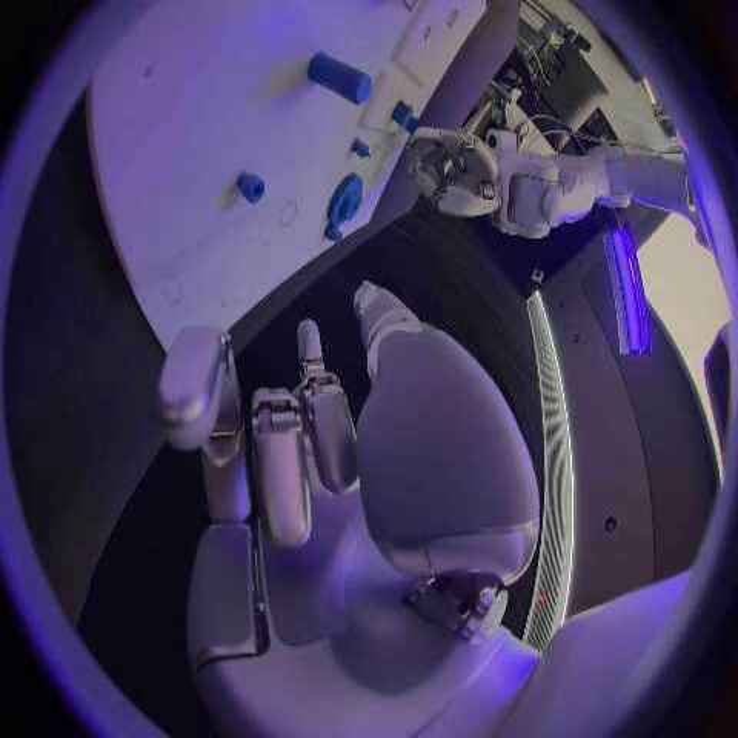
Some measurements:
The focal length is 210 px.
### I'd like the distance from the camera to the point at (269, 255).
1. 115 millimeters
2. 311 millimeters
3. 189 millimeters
3

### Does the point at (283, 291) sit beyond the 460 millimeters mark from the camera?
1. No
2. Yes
1

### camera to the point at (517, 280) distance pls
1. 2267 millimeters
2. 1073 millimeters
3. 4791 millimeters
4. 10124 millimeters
1

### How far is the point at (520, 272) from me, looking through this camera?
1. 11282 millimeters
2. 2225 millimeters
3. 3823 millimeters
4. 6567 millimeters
2

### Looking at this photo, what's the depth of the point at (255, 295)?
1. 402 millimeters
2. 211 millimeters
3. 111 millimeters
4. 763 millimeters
2

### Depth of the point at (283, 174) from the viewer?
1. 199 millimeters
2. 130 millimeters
2

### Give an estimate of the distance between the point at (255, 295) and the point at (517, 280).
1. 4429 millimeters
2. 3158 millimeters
2

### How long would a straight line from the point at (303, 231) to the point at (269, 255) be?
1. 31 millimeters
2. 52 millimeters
2

